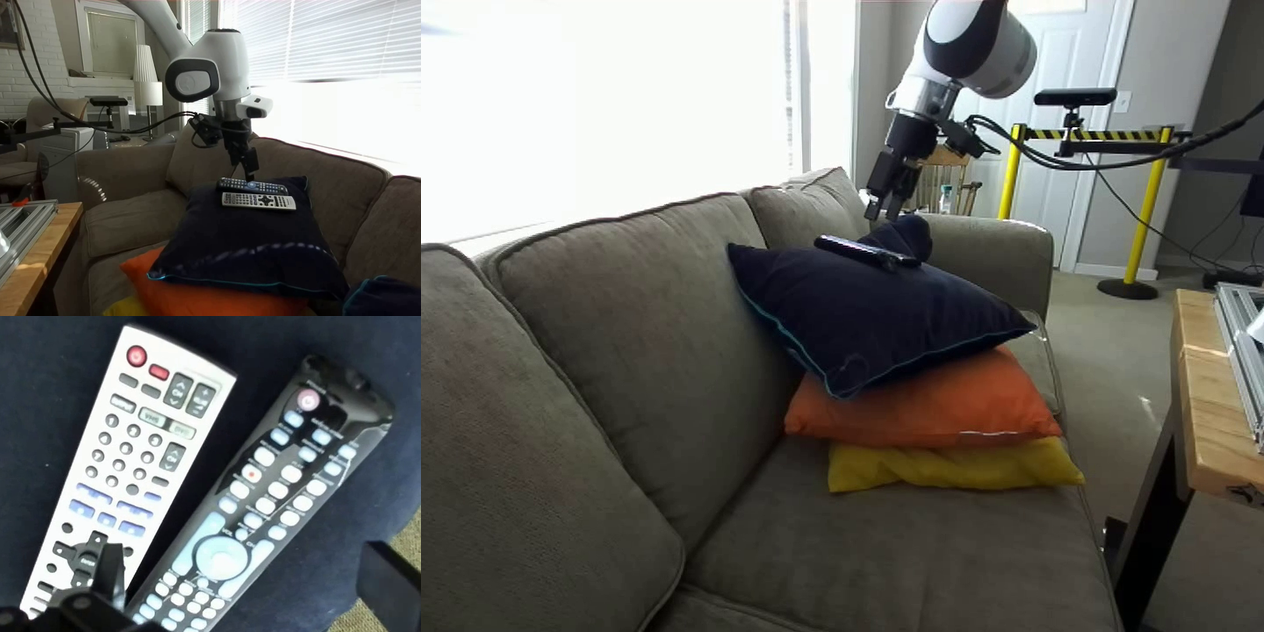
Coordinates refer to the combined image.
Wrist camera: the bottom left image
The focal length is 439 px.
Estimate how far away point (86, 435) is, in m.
0.197
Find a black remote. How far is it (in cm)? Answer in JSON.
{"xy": [262, 505], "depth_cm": 20.1}
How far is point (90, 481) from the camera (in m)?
0.207
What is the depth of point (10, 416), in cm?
20.1
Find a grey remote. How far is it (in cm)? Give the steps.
Location: (122, 476)
Edge pixels: (70, 466), (170, 507)
Span in pixels = sqrt((170 - 70)**2 + (507 - 466)**2) = 108 px
True span ~ 5.1 cm
Distance from the camera = focal length * true span / span in pixels = 439 * 5.1 / 108 = 20.7 cm
